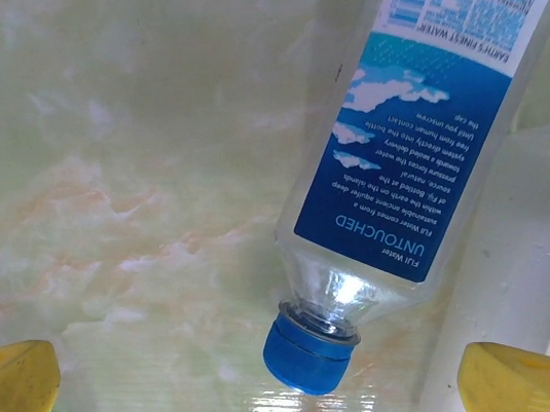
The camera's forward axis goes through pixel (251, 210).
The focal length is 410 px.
[request] hey, could you tell me where the blue-and-white label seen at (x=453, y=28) is compared to the gripper's fingertips? i'd like x, y, z in mm, with the camera's axes being x right, y up, z backward.
[reply] (53, 79, -12)
